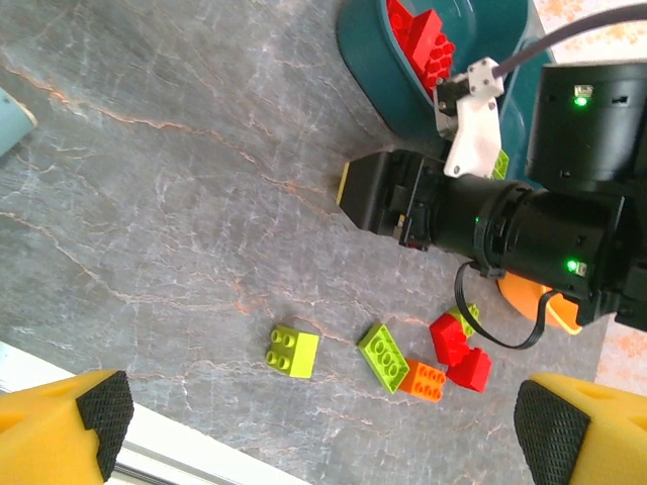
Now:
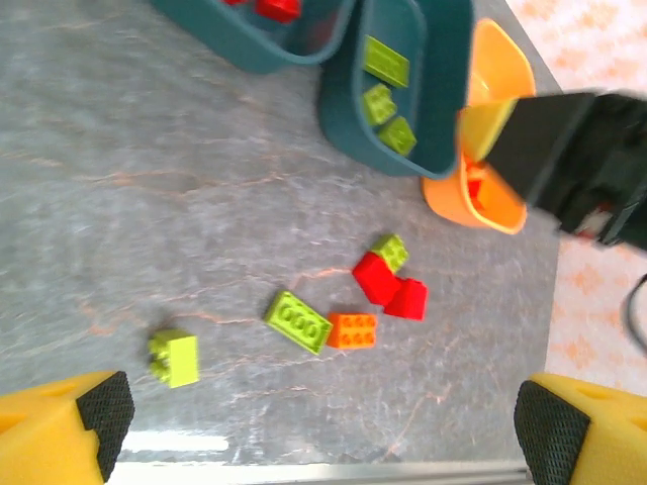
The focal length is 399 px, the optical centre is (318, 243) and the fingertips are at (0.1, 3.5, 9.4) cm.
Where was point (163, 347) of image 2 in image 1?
[292, 337]
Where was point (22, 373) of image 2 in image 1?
[180, 323]
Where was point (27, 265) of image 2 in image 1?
[211, 233]
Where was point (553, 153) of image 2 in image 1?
out of view
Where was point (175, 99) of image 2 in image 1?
[341, 137]
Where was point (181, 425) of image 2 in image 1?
[271, 420]
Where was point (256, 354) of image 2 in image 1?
[343, 375]
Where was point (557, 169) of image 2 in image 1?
out of view
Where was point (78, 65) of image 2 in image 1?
[287, 93]
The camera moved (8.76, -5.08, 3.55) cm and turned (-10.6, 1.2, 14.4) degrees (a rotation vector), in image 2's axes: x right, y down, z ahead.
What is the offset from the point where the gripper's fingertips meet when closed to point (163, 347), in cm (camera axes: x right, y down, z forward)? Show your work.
In image 1: (292, 337)
Lens distortion: small
With the camera's turn undone = (292, 337) rotated by (10.6, -1.2, -14.4) degrees = (299, 267)
Shift in x = 299 - 163 = 136 px
Pixels from centre = 299 - 318 = -19 px
Depth = (focal length × move right - pixels from centre × move ahead) / shift = (399 × 8.76 - (-19) × 3.55) / 136 = (3495.24 - (-67.45)) / 136 = 3562.69 / 136 = 26.2 cm
Right of the camera = (x - centre x) × depth / focal length = (163 - 318) × 26.2 / 399 = -10.2 cm
Down from the camera = (y - centre y) × depth / focal length = (347 - 243) × 26.2 / 399 = 6.8 cm
Offset = (right, down, depth) - fingertips = (-10.2, 6.8, 26.2) - (0.1, 3.5, 9.4) = (-10.3, 3.3, 16.8) cm
Between the fingers? no
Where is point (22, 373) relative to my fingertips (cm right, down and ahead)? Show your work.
In image 1: (180, 323)
Lens distortion: small
With the camera's turn undone = (180, 323) rotated by (10.6, -1.2, -14.4) degrees = (189, 281)
Shift in x = 189 - 22 = 167 px
Pixels from centre = 189 - 318 = -129 px
Depth = (focal length × move right - pixels from centre × move ahead) / shift = (399 × 8.76 - (-129) × 3.55) / 167 = (3495.24 - (-457.95)) / 167 = 3953.19 / 167 = 23.7 cm
Right of the camera ≈ -17.8 cm
Down from the camera ≈ 7.8 cm
Offset = (right, down, depth) - fingertips = (-17.8, 7.8, 23.7) - (0.1, 3.5, 9.4) = (-17.9, 4.3, 14.3) cm
Between the fingers? no
